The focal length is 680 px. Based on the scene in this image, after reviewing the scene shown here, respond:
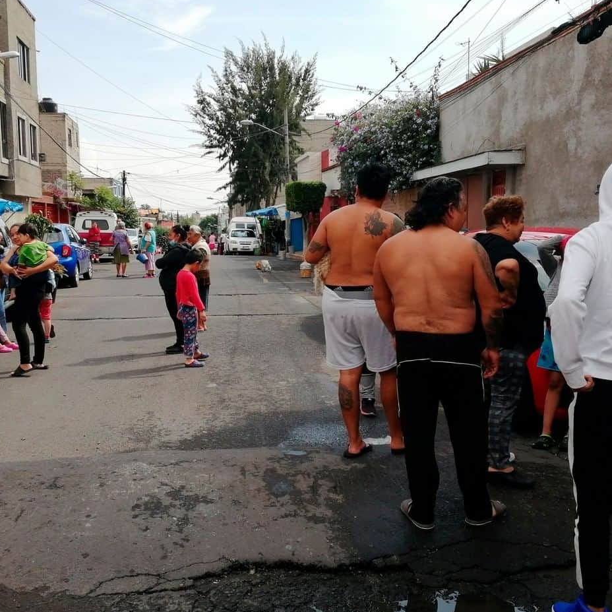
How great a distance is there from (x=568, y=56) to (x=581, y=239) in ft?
32.6

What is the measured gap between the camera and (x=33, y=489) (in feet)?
13.2

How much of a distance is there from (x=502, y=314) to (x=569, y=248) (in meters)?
0.91

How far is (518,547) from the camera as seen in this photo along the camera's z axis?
3.39m

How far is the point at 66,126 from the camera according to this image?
3758 centimetres

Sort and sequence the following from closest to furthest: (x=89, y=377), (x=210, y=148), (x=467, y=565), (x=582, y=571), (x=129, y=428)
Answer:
(x=582, y=571), (x=467, y=565), (x=129, y=428), (x=89, y=377), (x=210, y=148)

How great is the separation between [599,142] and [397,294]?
27.2 ft

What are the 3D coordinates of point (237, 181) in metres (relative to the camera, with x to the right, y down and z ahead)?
(-4.44, -8.07, 44.44)

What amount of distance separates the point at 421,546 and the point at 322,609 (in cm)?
71

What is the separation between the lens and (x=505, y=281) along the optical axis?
154 inches

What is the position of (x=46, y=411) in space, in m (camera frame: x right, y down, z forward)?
(-2.35, 0.96, 6.12)

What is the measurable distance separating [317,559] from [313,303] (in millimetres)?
11101

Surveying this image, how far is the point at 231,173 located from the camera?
146 feet

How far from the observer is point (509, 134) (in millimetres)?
13326

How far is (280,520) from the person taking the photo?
3.66m

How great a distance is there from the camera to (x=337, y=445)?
16.8 ft

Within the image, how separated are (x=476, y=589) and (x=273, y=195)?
42.9 m

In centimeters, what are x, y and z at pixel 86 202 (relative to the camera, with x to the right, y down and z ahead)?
(-1312, -617, 4071)

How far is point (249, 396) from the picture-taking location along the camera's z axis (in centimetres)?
669

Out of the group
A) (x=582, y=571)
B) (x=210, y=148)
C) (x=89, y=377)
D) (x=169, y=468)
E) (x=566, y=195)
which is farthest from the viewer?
(x=210, y=148)

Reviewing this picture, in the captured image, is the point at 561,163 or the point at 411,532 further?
the point at 561,163

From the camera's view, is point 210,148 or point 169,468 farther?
point 210,148

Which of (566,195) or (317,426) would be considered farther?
(566,195)
